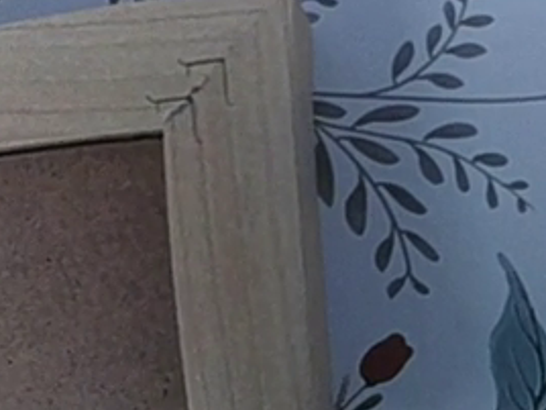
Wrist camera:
[INFO] camera range to the surface at (x=487, y=21) (cm): 10.9
[INFO] distance between the surface at (x=108, y=35) and the surface at (x=276, y=404) (cm): 5.4
[INFO] lens-to-surface at (x=294, y=113) distance (cm): 9.1
[INFO] the surface at (x=227, y=390) depth value (cm): 9.1
